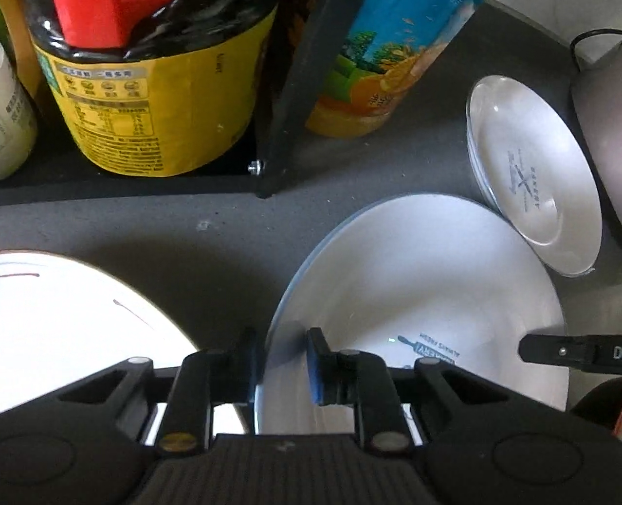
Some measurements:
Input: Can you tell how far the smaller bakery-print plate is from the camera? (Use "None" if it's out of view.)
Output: about 10.8 in
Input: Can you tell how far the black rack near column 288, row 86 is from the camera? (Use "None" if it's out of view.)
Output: about 4.6 in
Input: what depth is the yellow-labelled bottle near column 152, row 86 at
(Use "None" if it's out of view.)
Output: about 4.0 in
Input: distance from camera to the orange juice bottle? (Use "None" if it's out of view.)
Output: about 5.6 in
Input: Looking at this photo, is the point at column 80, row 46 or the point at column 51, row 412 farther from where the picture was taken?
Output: the point at column 80, row 46
